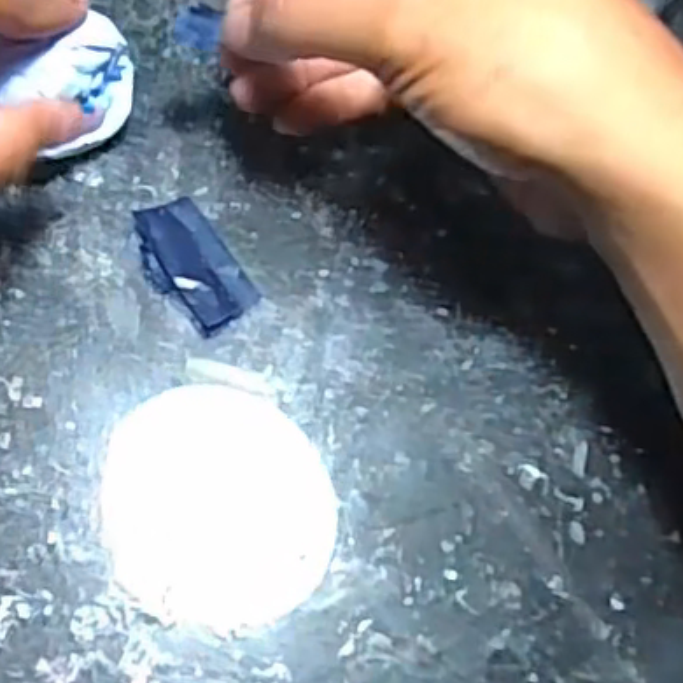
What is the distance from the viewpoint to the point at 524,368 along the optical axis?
0.30 metres

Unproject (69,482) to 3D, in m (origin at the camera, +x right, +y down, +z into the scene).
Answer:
(-0.073, 0.038, 0.257)

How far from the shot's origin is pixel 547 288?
1.025ft

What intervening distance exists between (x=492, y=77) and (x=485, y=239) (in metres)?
0.09

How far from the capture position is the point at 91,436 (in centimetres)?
26.5

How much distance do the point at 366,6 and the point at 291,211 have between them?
82 millimetres

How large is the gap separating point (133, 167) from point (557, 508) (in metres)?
0.16

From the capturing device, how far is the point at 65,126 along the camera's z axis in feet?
0.82

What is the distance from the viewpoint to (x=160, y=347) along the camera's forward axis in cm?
28.0

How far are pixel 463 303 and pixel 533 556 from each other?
0.08 m

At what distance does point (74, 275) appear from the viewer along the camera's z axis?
0.928 feet

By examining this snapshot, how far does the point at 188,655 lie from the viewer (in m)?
0.25

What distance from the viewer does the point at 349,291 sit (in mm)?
299

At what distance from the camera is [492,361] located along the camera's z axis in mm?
297

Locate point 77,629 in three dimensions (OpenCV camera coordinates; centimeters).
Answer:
(-6.6, 7.2, 24.2)

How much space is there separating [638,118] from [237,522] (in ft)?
1.44

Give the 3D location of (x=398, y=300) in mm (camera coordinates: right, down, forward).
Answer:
(16, -13, 301)
